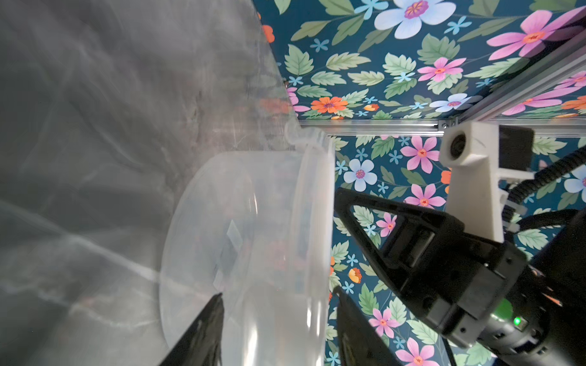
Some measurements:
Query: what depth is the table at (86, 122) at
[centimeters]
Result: 7.3
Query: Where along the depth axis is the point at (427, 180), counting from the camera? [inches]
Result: 23.3
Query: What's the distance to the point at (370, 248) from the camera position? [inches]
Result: 6.1
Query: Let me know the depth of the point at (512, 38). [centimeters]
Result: 30.3
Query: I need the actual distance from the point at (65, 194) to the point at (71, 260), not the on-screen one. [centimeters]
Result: 2.2
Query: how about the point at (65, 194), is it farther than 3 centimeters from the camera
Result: Yes
